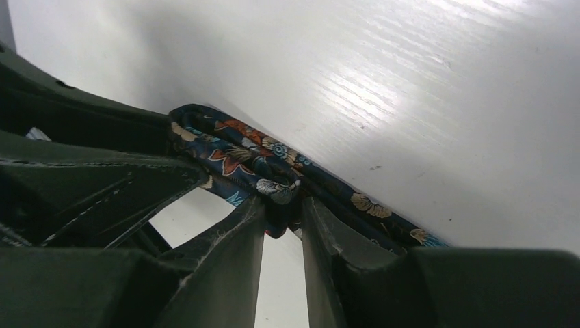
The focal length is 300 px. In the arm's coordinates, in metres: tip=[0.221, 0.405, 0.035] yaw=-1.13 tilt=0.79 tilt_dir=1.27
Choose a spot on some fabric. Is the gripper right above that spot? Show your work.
Fabric: pixel (252, 165)
Going straight down, the gripper lands at: (282, 198)
Gap right in the image: about -0.019 m
Gap up in the image: about 0.014 m
Image right, in the arm's axes = (cos(yaw), sin(yaw)) = (cos(-1.13), sin(-1.13)) = (0.427, -0.904)
Image up, in the arm's axes = (-sin(yaw), cos(yaw)) = (0.904, 0.427)
Move = gap right * image right + gap up * image up = -0.019 * (0.427, -0.904) + 0.014 * (0.904, 0.427) = (0.005, 0.023) m
Target = tip + move = (0.221, 0.405) + (0.005, 0.023) = (0.226, 0.428) m
Length of the move = sqrt(0.005^2 + 0.023^2) = 0.024 m
Lined up (within 0.02 m)? 0.024 >= 0.02, so no
